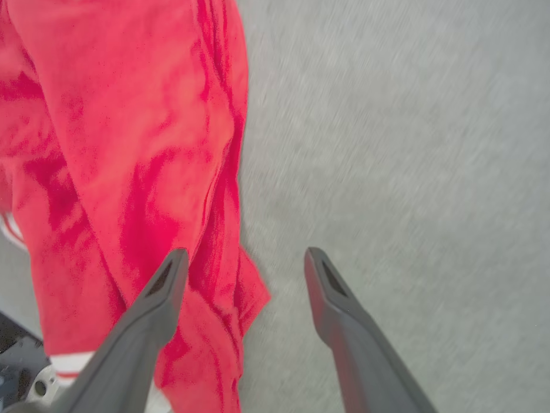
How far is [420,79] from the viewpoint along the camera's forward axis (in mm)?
183

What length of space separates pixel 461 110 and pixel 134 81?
202mm

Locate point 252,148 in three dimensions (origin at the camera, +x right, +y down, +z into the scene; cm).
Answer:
(-1.5, -3.8, 19.1)

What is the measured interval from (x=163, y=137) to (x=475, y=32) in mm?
199

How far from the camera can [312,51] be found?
186 mm

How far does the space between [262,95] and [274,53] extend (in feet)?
0.09

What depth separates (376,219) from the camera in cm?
18.8

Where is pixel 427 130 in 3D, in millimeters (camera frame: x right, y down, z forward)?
(90, -45, 184)

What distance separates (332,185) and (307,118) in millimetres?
45

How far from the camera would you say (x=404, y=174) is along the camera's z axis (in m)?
0.19

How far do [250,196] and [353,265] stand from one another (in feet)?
0.26

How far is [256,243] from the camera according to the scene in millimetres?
196

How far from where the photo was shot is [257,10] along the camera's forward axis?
0.19 meters

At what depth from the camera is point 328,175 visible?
7.42 inches

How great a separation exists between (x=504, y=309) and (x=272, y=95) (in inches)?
7.53

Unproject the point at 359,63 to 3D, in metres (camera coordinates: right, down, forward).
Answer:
(0.051, -0.088, 0.185)

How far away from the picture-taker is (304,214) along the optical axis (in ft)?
0.63

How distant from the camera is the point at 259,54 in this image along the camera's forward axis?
18.9 cm
